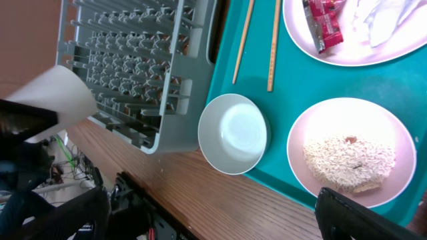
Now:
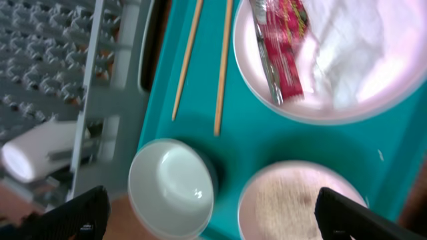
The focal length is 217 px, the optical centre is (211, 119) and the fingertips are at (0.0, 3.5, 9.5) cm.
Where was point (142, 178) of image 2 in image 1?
[209, 128]
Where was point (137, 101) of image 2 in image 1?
[205, 69]
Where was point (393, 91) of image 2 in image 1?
out of view
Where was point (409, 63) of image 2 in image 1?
out of view
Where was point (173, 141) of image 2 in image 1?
[234, 94]
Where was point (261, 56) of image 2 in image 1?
[306, 16]
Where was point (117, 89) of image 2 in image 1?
[191, 57]
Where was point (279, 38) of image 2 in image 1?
[322, 1]
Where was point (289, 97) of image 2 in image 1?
[331, 46]
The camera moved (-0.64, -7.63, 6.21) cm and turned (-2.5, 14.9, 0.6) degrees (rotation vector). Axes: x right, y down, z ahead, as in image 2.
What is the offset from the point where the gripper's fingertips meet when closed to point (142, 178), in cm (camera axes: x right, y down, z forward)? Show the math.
Same point in image 1: (209, 128)
Lens distortion: small
Corrected for the turn = (209, 128) rotated by (2.5, -14.9, -0.6) degrees = (151, 119)
Parallax in y = 119 - 178 = -59 px
Pixels from centre = 119 - 119 = 0 px
Depth = (focal length * move down - pixels from centre * move ahead) / parallax = (217 * (-7.63) - 0 * 6.21) / (-59) = (-1655.71 - 0) / (-59) = -1655.71 / (-59) = 28.1 cm
Right of the camera = (x - centre x) * depth / focal length = (142 - 211) * 28.1 / 217 = -8.9 cm
Down from the camera = (y - centre y) * depth / focal length = (178 - 119) * 28.1 / 217 = 7.6 cm
From the fingertips = (right, down, depth) - fingertips = (-8.9, 7.6, 28.1) - (0.0, 3.5, 9.5) = (-8.9, 4.1, 18.6) cm
If I closed now, would that point be between the fingertips? no
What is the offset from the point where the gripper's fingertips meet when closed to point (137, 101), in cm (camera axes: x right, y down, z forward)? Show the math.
Same point in image 1: (205, 69)
Lens distortion: small
Corrected for the turn = (205, 69) rotated by (2.5, -14.9, -0.6) degrees = (146, 57)
Parallax in y = 57 - 101 = -44 px
Pixels from centre = 57 - 119 = -62 px
Depth = (focal length * move down - pixels from centre * move ahead) / parallax = (217 * (-7.63) - (-62) * 6.21) / (-44) = (-1655.71 - (-385.02)) / (-44) = -1270.69 / (-44) = 28.9 cm
Right of the camera = (x - centre x) * depth / focal length = (137 - 211) * 28.9 / 217 = -9.9 cm
Down from the camera = (y - centre y) * depth / focal length = (101 - 119) * 28.9 / 217 = -2.4 cm
From the fingertips = (right, down, depth) - fingertips = (-9.9, -2.4, 28.9) - (0.0, 3.5, 9.5) = (-9.9, -5.9, 19.4) cm
If I closed now, would that point be between the fingertips? no
